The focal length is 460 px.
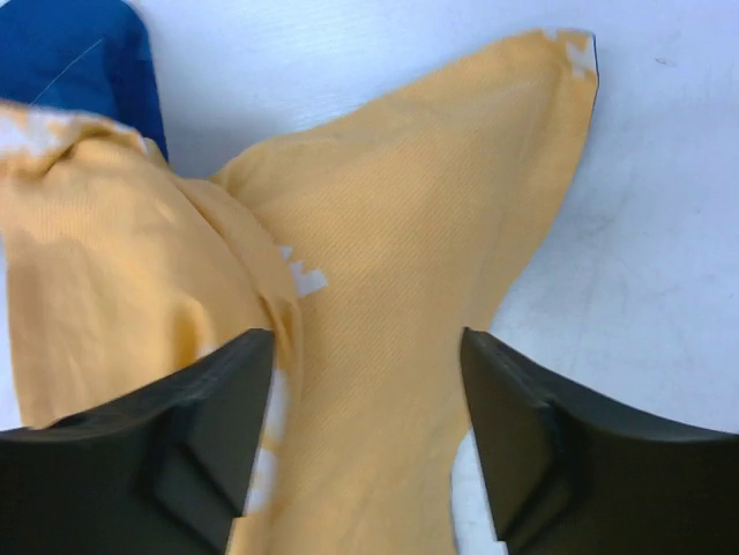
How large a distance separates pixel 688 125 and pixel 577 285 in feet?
0.393

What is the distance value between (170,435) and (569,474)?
6.4cm

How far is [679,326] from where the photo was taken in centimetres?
31.2

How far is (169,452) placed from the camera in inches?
2.84

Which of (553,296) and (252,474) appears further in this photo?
(553,296)

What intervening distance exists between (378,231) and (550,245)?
6.08 inches

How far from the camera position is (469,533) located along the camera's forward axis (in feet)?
1.260

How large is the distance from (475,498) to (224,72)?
38.8 cm

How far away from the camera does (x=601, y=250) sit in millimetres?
310

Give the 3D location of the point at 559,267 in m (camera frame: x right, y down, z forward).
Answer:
(0.135, -0.006, 0.318)

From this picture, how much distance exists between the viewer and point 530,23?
0.285m

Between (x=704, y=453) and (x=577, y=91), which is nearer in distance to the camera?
(x=704, y=453)

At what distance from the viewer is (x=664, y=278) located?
12.07 inches

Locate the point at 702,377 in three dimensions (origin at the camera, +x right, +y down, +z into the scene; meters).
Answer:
(0.237, 0.072, 0.317)

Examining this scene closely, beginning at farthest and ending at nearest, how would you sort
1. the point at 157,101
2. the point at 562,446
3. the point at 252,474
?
the point at 157,101, the point at 252,474, the point at 562,446

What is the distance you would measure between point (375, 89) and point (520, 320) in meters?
0.194

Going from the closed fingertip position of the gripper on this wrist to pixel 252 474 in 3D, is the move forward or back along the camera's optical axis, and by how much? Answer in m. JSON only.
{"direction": "back", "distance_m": 0.025}

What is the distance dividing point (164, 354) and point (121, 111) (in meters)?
0.244

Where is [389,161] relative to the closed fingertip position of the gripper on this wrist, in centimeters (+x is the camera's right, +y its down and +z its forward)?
(1.4, -7.6, 7.9)

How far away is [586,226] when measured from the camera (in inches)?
12.13

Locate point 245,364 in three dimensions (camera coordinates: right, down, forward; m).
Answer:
(-0.031, 0.023, 0.115)

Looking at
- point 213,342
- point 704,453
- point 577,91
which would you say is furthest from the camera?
point 577,91

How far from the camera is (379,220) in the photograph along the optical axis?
0.729 ft

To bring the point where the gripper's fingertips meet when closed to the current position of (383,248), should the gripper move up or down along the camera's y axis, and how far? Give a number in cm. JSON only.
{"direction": "up", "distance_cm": 3.2}

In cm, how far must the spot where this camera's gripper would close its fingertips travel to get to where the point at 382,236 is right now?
8.2

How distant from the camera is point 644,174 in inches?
11.55

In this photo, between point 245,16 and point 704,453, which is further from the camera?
point 245,16
